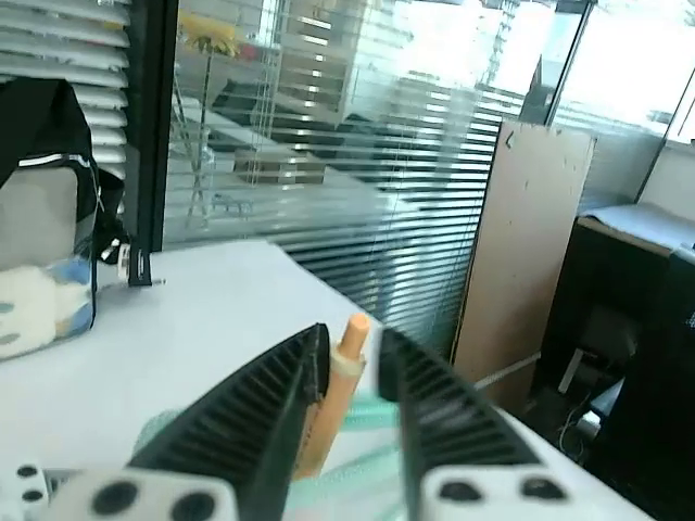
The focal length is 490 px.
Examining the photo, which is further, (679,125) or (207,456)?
(679,125)

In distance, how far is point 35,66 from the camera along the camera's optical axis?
50.9 cm

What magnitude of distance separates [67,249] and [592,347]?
5.253 ft

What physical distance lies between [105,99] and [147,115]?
0.153 feet

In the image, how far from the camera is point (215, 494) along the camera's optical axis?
2.90 inches

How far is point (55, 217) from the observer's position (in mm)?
393

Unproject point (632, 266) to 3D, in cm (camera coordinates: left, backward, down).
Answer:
(-85.1, -152.0, 1.8)

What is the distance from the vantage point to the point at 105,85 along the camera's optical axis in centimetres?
56.7

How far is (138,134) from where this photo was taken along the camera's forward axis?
58.6 centimetres

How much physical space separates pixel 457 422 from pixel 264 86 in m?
0.702

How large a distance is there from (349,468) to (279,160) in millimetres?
527

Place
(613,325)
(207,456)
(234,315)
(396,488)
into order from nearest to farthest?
1. (207,456)
2. (396,488)
3. (234,315)
4. (613,325)

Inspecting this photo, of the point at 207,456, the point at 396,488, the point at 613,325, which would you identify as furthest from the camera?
the point at 613,325

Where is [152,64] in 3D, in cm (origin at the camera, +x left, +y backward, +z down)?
(23.6, -56.8, -22.7)

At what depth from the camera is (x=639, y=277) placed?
4.970ft

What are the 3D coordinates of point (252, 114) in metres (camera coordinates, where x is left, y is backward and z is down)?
(0.154, -0.720, -0.215)

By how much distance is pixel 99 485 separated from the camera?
74 mm

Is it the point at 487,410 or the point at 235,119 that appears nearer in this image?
the point at 487,410

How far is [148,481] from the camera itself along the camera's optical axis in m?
0.075

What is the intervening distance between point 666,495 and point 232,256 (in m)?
0.642

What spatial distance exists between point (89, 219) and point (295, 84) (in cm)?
43.3

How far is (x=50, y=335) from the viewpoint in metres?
0.413

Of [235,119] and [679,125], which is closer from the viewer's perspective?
[235,119]
